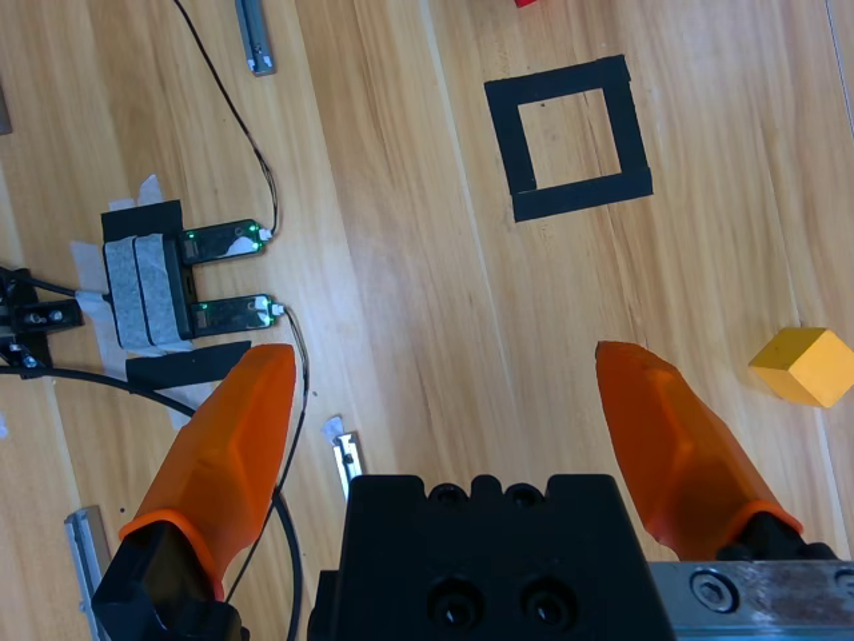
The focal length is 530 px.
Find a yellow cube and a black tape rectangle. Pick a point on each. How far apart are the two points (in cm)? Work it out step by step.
Yellow cube: pixel (805, 363), depth ≈ 33.6 cm
Black tape rectangle: pixel (208, 363), depth ≈ 36.6 cm
Gap in the image plane ≈ 39.9 cm
Depth gap = 36.6 - 33.6 = 3.0 cm
Straight-line distance = √(gap in the image plane² + depth gap²) = √(39.9² + 3.0²) = 40.0 cm
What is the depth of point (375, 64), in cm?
36.7
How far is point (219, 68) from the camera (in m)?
0.364
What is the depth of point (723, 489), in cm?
9.5
